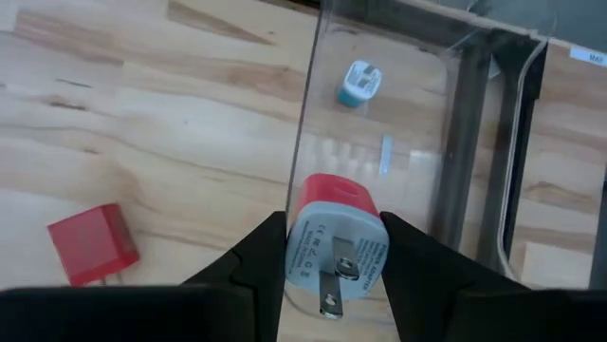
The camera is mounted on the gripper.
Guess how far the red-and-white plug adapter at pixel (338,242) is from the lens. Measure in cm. 8.7 cm.
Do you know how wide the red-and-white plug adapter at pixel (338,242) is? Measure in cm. 2.9 cm.
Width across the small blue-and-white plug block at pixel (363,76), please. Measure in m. 0.030 m.
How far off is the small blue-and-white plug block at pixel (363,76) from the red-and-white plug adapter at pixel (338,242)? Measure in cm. 20.9 cm.
